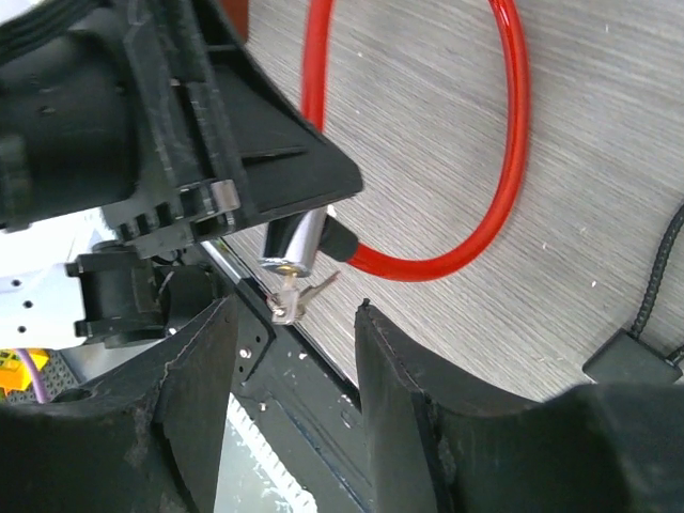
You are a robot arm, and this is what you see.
More than 0.9 metres between the camera and the surface at (331, 439)?
No

Please determine how far apart the surface at (331, 439) and the surface at (221, 286) are. (Unit: m) Digits only.
0.180

Give me the depth of the surface at (8, 205). (Unit: m) Digits only.
0.120

Would you say the surface at (221, 286) or the surface at (158, 90) is farther from the camera?
surface at (221, 286)

The surface at (285, 152) or the surface at (60, 279): which one is nearer the camera?
surface at (285, 152)

What's the straight distance from the surface at (8, 205) over to the surface at (60, 279) (m)? Digits only.
0.251

